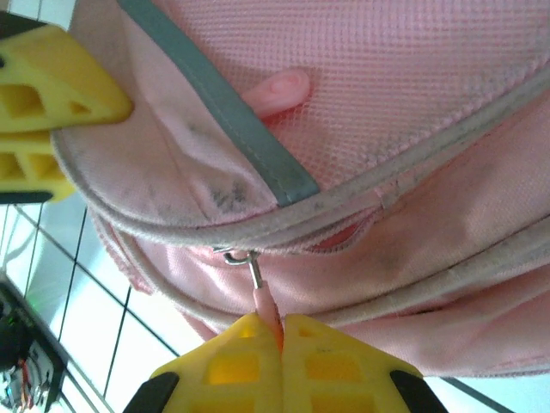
in the picture how much farther away the point at <397, 290> is than the point at <334, 394>
I need it in meters. A rough figure will do. Tell me briefly.
=> By about 0.04 meters.
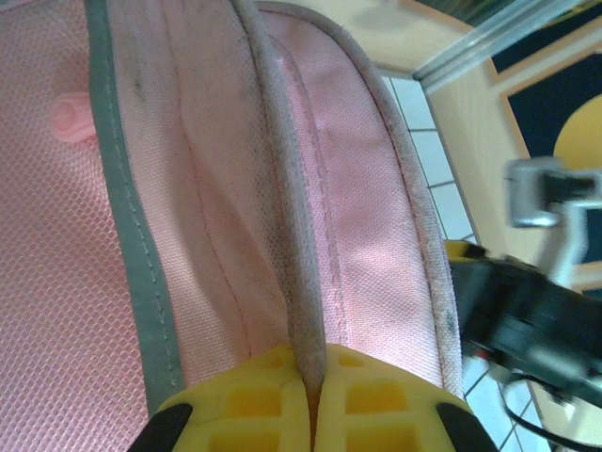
in the picture how much farther away the point at <426, 142> is than the point at <420, 389>
I need it in meters. A rough figure will do. Tell me briefly.
=> By about 0.58 meters.
